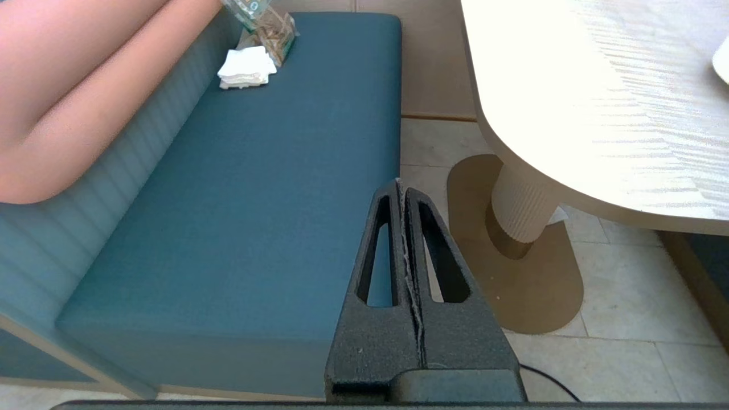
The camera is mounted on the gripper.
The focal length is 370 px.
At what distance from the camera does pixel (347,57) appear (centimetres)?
110.3 centimeters.
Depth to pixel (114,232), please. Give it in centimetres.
67.9 centimeters.
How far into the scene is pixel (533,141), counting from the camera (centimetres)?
39.1 centimeters.
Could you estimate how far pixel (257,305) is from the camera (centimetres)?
58.6 centimeters.
